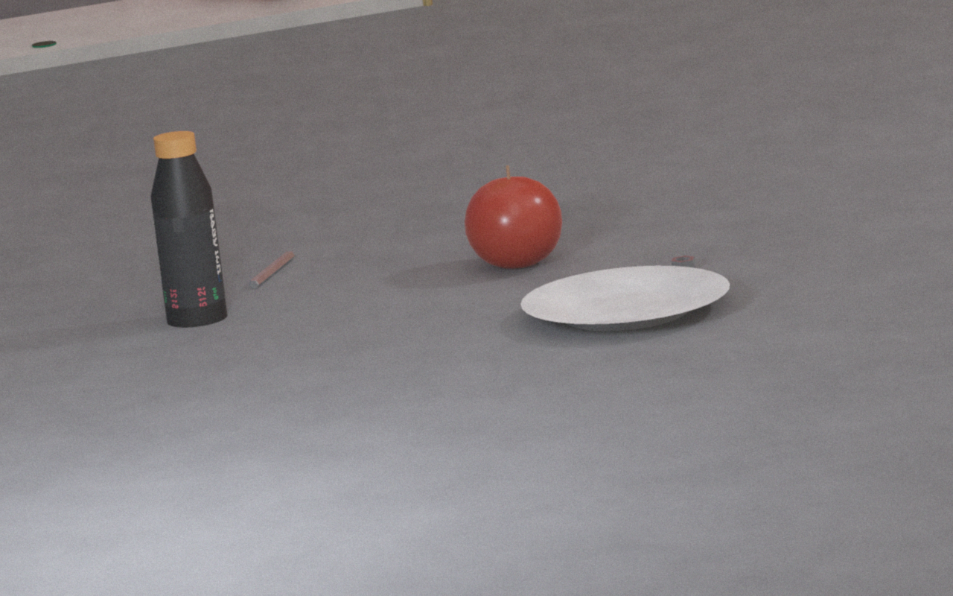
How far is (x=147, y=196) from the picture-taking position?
10.778 feet

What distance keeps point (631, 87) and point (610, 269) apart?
68.9 centimetres

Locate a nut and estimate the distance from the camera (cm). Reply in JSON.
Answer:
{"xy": [683, 261], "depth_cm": 285.8}

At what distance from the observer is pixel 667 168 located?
125.35 inches

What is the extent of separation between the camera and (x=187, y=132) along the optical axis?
2850mm

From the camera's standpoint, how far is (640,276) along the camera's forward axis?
282.0 cm

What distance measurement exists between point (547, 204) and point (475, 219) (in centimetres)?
5.5

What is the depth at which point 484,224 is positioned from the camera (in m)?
2.893

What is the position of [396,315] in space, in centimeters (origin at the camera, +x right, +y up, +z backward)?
(-5.8, -1.3, -282.9)

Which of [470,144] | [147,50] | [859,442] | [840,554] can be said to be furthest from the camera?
[147,50]

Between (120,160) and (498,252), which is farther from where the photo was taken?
(120,160)

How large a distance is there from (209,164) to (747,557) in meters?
1.238

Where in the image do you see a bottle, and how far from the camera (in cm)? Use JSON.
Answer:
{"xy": [186, 235], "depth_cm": 283.8}

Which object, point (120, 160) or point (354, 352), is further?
point (120, 160)

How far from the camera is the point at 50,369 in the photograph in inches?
109.61

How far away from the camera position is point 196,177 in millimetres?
2838

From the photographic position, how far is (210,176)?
3331 millimetres

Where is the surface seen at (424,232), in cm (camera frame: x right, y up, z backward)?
(-4.1, 5.2, -306.3)

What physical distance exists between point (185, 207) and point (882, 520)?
29.34 inches
